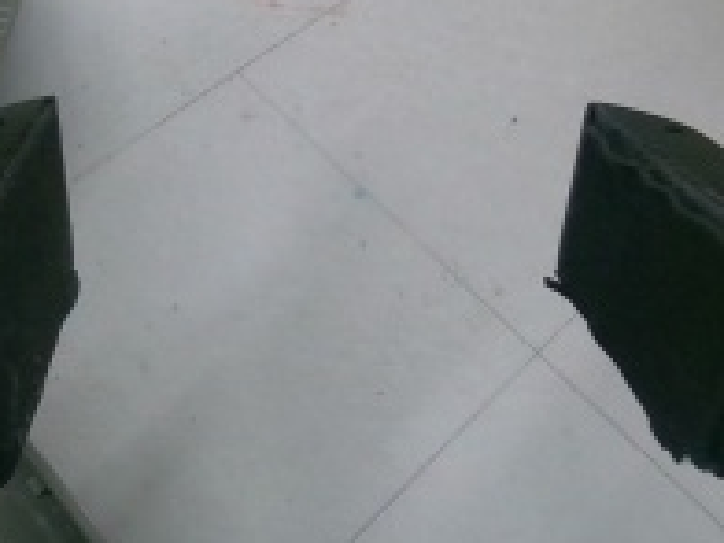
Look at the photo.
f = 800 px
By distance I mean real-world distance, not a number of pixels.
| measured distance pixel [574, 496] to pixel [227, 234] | 0.08 m |
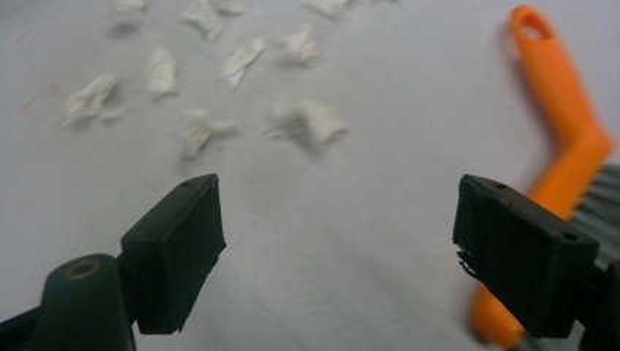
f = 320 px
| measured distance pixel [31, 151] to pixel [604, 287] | 0.28 m |
